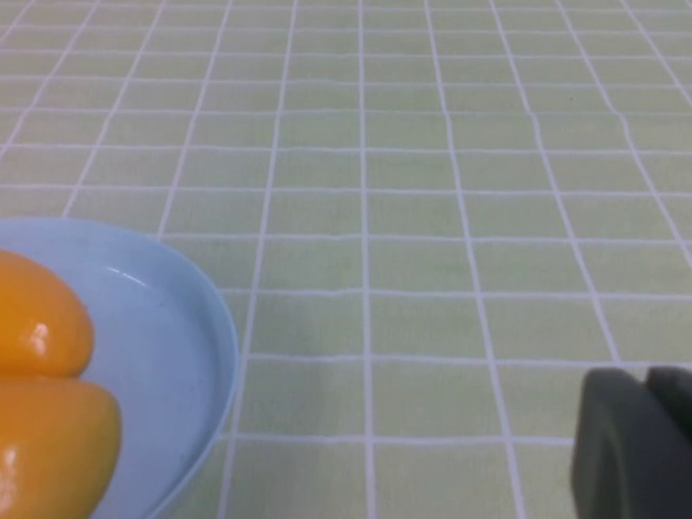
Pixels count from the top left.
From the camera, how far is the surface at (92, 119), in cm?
50.3 cm.
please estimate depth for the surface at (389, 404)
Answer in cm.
32.1 cm.
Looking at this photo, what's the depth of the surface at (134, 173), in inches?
17.9 in.
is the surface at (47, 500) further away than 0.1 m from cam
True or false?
True.
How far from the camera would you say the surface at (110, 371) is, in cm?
32.8 cm.
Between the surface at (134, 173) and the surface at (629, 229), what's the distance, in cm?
26.4 cm.
